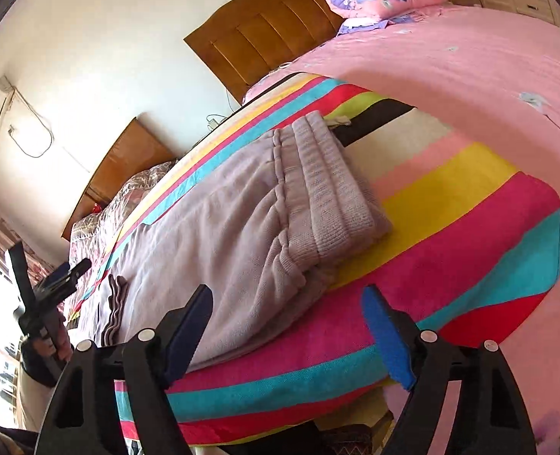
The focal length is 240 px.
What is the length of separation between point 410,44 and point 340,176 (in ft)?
2.51

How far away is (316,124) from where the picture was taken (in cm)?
22.1

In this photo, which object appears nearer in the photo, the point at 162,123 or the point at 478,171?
the point at 478,171

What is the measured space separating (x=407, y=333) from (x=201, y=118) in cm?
174.6

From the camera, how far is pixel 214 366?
0.16m

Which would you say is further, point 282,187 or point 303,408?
point 282,187

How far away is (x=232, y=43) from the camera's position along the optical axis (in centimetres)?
108.8

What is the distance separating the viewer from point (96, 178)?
1.47m

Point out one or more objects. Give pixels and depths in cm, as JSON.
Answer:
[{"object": "waistband", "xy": [329, 181], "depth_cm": 16.4}, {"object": "striped sheet", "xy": [455, 235], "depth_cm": 11.2}]

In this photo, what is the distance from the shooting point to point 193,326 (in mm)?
86

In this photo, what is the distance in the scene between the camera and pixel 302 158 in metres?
0.20

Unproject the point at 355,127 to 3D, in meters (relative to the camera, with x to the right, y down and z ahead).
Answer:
(0.080, -0.108, 0.228)

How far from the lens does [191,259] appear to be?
23.3cm

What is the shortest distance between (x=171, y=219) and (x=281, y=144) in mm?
213

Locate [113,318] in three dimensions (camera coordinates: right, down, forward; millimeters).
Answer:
(-264, 143, 282)

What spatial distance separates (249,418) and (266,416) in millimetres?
14

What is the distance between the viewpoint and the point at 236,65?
1.18 m

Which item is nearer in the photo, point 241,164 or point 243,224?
point 243,224
